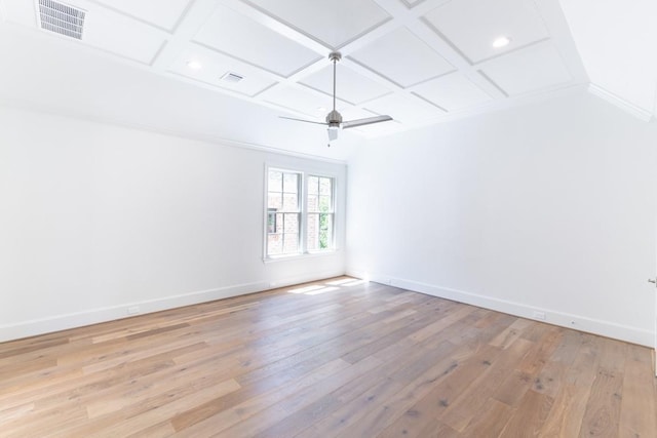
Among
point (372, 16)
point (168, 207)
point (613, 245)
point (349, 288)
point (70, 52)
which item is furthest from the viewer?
point (349, 288)

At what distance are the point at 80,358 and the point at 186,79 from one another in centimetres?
317

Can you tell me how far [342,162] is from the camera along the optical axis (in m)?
6.47

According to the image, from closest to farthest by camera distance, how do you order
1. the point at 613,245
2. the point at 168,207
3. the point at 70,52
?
the point at 70,52
the point at 613,245
the point at 168,207

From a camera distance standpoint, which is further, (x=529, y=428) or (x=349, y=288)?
(x=349, y=288)

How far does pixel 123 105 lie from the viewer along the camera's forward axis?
11.7ft

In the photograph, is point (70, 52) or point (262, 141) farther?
point (262, 141)

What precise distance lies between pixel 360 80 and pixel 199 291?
3.82 meters

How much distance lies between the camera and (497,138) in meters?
4.28

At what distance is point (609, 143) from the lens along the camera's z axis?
3.40 meters

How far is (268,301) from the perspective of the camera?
15.4 feet

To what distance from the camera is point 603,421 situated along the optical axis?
2070mm

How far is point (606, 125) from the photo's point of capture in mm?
3416

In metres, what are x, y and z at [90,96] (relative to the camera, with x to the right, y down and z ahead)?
(-2.73, -1.40, 3.34)

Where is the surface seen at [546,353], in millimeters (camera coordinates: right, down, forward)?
(2278, 1404, 3045)

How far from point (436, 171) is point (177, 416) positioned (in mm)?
4682

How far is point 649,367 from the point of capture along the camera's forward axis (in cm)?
276

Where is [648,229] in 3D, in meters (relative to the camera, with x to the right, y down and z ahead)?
(3.51, 0.11, 3.20)

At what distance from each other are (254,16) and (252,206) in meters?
3.13

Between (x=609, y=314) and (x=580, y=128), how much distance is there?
225cm

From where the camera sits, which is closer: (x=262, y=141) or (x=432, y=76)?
(x=432, y=76)

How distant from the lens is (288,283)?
222 inches

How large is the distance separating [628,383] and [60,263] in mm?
5917
